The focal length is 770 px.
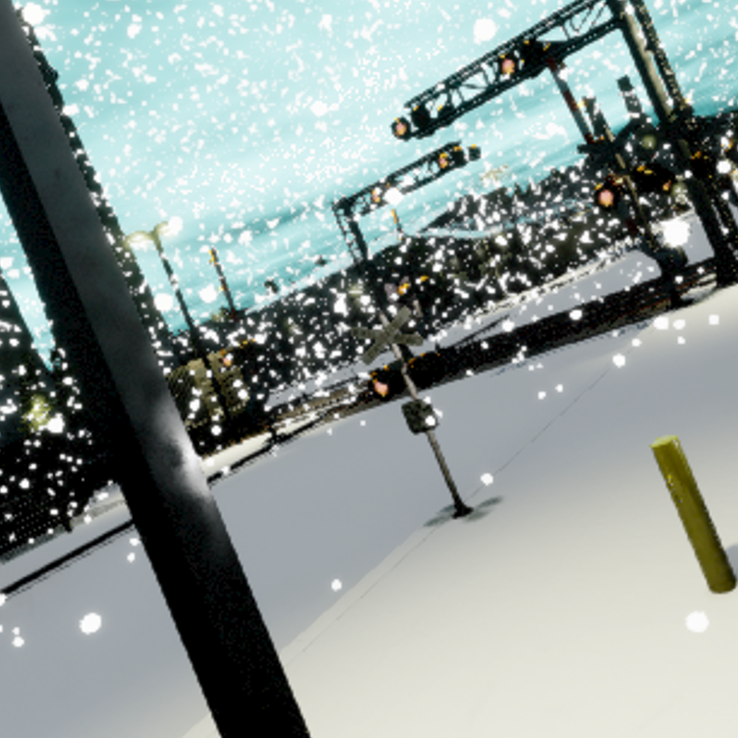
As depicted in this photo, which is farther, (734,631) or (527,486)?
(527,486)

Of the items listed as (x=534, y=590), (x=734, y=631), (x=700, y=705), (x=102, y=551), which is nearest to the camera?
(x=700, y=705)

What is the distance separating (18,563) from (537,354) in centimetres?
1736

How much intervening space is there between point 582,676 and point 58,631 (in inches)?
488

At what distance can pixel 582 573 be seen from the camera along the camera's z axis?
6964 mm

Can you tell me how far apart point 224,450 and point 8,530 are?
28.1 feet

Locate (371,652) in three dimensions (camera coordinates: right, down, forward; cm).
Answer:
(7, 254, 741)

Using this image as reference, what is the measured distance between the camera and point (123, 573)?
18.1 m

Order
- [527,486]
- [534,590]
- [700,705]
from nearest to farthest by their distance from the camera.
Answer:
[700,705] → [534,590] → [527,486]

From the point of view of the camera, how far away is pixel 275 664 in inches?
101

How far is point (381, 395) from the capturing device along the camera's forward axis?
10.4 m

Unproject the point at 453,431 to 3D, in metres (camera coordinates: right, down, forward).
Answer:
(2.01, 1.34, 17.77)

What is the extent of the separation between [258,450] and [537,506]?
66.8 ft

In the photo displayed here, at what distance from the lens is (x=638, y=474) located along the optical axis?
345 inches

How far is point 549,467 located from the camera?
34.9ft

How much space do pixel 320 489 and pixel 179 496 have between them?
15.5 m

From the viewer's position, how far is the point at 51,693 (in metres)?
11.6

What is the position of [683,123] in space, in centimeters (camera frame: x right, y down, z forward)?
(834, -648, 1899)

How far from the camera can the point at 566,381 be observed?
1787cm

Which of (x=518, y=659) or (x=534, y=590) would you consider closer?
(x=518, y=659)

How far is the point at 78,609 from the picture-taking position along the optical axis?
16.4m

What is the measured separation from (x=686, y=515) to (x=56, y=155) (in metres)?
4.87
